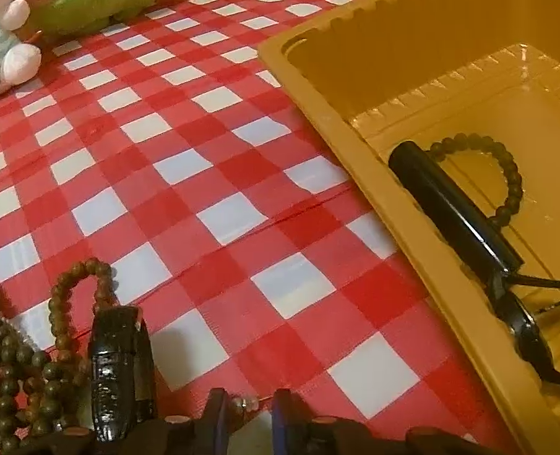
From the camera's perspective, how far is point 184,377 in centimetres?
16.5

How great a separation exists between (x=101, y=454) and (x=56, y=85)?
13.98 inches

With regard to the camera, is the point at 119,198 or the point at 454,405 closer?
the point at 454,405

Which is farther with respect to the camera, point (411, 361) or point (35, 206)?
point (35, 206)

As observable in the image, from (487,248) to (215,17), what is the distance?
0.36 meters

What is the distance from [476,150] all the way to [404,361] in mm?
131

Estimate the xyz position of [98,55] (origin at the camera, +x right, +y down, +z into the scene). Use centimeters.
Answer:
(-16.5, -16.5, 38.5)

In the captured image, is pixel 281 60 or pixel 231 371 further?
pixel 281 60

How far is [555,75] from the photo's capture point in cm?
24.7

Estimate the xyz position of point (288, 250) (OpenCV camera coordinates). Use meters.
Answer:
(0.004, 0.010, 0.208)

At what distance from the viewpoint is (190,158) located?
0.854 ft

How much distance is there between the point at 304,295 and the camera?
0.19m

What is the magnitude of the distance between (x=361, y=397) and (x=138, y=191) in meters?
0.16

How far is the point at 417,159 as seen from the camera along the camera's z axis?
202 millimetres

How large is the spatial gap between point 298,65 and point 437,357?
16.9 centimetres

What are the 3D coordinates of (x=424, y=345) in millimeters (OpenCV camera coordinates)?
(57, 45, 171)

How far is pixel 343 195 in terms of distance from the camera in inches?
9.17

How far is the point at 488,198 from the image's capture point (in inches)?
8.44

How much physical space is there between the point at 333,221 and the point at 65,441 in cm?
16.4

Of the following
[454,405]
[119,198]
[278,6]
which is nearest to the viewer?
[454,405]

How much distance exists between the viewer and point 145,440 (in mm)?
83

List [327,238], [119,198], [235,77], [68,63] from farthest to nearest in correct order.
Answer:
[68,63], [235,77], [119,198], [327,238]

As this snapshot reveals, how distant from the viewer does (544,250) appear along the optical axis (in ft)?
0.62
